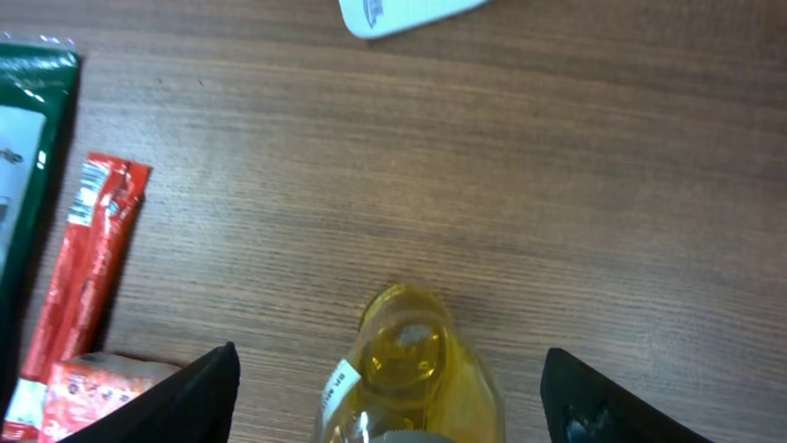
Find the offset of the green packet at pixel <39, 68> from the fingertip point, expressed in the gripper frame. Give it in millimeters.
=> 197 millimetres left; 57 millimetres up; 163 millimetres forward
